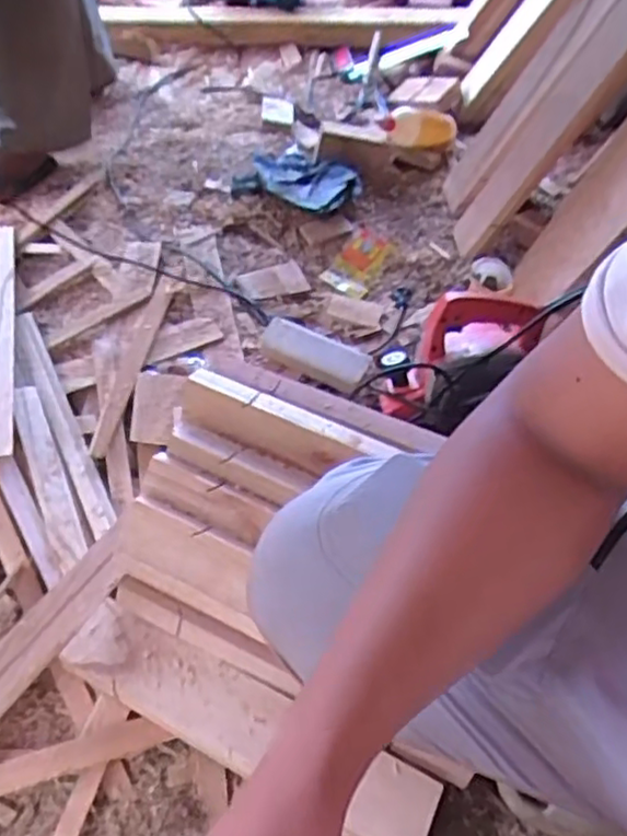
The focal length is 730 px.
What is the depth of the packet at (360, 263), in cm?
127.7
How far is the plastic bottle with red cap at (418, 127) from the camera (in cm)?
149.0
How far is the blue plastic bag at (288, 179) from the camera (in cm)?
140.0
